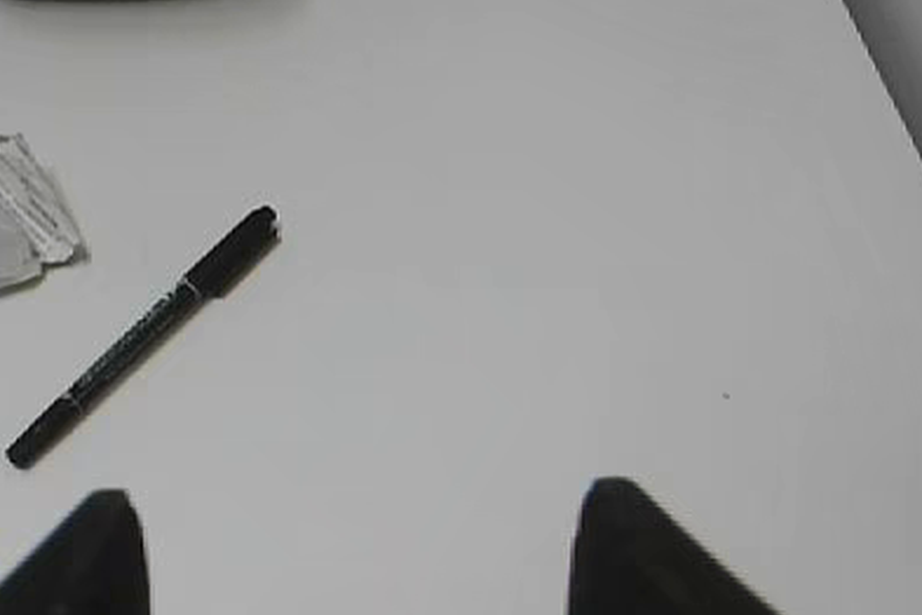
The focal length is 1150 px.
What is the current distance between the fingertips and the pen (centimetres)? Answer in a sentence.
It measures 30.2 cm.

